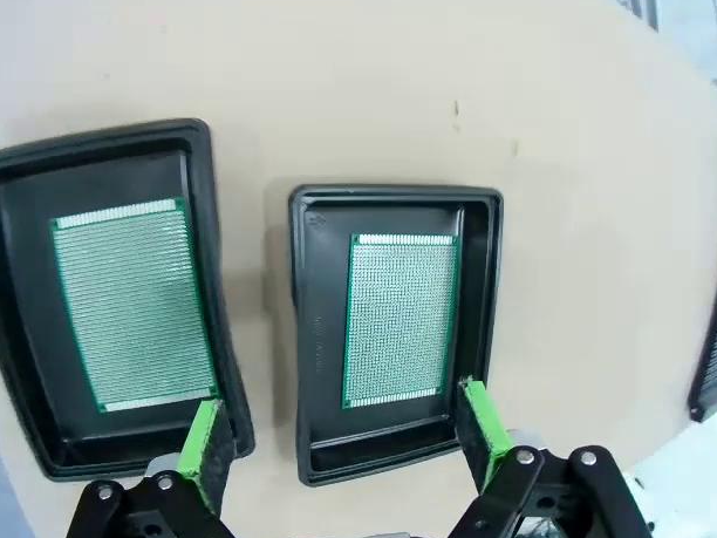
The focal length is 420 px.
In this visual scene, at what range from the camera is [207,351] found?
0.235m

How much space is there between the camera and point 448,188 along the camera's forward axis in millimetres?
248

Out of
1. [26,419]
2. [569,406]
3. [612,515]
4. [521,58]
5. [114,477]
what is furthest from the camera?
[569,406]

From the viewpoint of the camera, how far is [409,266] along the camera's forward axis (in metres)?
0.278

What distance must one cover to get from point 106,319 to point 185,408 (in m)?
0.074

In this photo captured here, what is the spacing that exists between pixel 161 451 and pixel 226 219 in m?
0.145

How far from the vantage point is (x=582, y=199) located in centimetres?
33.3

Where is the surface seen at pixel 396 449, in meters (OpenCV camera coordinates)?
(0.027, 0.128, 0.282)

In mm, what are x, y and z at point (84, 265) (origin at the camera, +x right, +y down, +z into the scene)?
(-150, -2, 200)

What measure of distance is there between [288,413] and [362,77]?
218 mm

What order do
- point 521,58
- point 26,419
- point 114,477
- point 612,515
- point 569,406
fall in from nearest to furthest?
point 612,515, point 26,419, point 114,477, point 521,58, point 569,406

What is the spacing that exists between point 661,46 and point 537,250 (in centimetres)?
32.7

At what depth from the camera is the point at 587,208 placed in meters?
0.338

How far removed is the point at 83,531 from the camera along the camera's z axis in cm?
7.0

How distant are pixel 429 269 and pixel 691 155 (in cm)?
42.9

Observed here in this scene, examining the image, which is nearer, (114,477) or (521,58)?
(114,477)

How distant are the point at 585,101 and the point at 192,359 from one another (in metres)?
0.367

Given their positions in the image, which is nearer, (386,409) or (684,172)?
(386,409)

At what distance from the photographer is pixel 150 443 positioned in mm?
224

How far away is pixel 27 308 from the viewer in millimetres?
188

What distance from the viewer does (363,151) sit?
0.250 metres

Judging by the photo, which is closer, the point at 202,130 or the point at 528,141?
the point at 202,130

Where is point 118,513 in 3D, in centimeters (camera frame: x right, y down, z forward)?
(-5.9, 6.1, 8.1)
